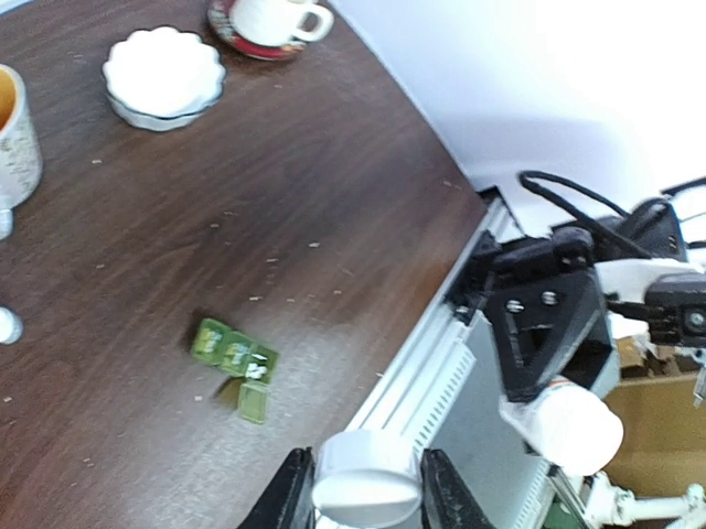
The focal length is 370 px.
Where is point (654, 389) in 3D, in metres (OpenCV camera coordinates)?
(2.182, 0.852, 2.099)

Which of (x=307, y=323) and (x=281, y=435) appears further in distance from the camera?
(x=307, y=323)

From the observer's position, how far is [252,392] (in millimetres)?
344

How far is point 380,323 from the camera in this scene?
48.4 cm

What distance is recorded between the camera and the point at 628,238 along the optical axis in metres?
0.226

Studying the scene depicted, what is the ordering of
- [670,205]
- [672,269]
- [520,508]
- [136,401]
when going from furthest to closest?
[520,508] > [136,401] > [670,205] > [672,269]

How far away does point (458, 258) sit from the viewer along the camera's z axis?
0.612 meters

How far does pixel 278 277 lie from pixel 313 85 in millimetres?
301

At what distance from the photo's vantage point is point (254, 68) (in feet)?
1.464

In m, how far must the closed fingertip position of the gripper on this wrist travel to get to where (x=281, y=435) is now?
0.319

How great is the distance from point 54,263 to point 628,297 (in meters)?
0.459

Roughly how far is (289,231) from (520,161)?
1.565ft

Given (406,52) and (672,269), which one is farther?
(406,52)

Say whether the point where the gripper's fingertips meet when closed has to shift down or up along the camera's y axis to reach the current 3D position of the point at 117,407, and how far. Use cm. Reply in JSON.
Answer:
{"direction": "down", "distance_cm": 7.0}

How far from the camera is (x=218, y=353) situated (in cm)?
33.5

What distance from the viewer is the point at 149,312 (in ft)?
1.051

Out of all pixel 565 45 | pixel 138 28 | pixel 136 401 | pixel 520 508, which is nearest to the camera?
pixel 136 401

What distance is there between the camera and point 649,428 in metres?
1.878

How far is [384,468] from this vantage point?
0.078 metres

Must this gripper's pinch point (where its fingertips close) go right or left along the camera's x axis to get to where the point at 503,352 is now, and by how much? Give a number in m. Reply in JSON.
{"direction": "right", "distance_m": 0.069}

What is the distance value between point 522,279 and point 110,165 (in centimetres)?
39.4

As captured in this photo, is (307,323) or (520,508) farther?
(520,508)

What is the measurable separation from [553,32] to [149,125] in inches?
23.74

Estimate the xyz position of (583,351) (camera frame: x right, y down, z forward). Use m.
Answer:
(0.128, 0.044, 0.187)

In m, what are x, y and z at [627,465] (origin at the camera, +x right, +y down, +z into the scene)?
(1.707, 1.227, 1.765)

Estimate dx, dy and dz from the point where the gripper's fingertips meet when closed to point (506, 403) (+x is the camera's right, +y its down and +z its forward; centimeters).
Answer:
(6.5, 0.6, 6.2)

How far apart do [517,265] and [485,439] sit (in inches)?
18.40
